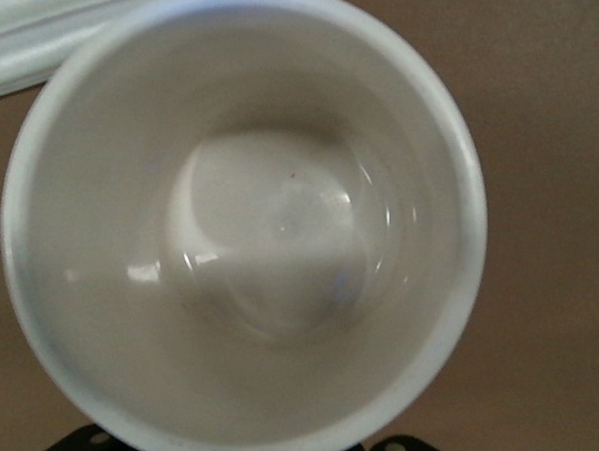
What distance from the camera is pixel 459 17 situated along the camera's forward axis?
0.653 ft

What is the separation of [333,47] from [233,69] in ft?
0.10

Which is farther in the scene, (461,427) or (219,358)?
(461,427)

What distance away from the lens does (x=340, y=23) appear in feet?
0.29

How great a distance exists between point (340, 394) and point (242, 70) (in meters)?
0.08

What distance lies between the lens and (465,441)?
22.0 cm

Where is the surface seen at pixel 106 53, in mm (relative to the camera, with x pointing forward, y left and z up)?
(90, 35, 31)

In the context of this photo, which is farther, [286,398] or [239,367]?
[239,367]

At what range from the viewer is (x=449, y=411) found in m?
0.22

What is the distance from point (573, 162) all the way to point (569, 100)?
0.03m

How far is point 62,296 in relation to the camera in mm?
99

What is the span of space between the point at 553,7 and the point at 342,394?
0.18m

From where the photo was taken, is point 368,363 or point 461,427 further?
point 461,427

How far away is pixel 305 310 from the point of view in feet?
0.56

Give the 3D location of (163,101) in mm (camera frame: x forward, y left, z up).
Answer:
(120, 32, 29)

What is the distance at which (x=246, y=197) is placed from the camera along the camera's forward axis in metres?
0.17

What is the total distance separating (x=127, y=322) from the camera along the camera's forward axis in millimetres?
118

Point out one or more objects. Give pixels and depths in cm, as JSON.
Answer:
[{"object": "mug", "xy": [246, 224], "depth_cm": 17.3}]
